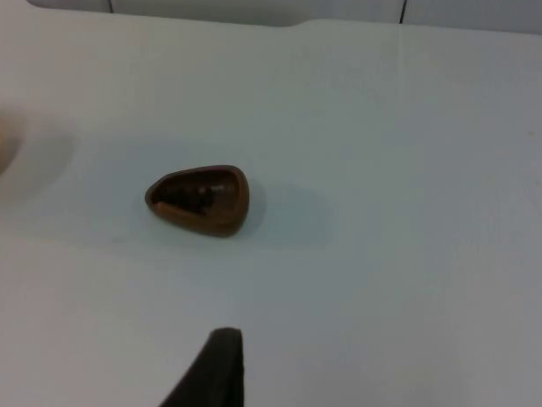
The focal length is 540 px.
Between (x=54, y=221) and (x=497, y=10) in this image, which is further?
(x=497, y=10)

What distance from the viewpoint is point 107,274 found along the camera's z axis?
45.8 centimetres

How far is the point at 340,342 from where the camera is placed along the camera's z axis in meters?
0.420

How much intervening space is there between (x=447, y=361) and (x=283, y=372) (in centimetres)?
12.5

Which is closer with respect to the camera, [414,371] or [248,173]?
[414,371]

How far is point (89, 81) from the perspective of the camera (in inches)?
25.16

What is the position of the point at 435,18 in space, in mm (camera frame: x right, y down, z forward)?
(215, -242, 721)

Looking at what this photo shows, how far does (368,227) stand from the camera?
0.499 meters

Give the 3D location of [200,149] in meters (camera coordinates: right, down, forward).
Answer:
(-0.074, -0.057, 0.565)

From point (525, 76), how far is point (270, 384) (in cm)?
49.6

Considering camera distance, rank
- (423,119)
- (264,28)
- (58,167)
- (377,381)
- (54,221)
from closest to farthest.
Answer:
(377,381) → (54,221) → (58,167) → (423,119) → (264,28)

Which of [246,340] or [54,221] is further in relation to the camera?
[54,221]

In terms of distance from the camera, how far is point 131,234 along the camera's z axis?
488mm

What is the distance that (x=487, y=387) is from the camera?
398 millimetres

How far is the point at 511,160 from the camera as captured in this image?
0.563 metres

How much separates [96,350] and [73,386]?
0.098 ft

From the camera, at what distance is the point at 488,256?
0.479 meters

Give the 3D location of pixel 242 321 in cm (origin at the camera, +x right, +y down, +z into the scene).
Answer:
(-2.3, 9.5, 43.1)

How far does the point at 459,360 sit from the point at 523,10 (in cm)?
49.6

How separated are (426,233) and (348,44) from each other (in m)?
0.313

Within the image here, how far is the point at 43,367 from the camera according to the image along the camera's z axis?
402 mm

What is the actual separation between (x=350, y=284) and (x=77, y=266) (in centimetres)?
23.4

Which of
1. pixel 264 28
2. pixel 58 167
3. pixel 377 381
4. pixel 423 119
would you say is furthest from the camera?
pixel 264 28
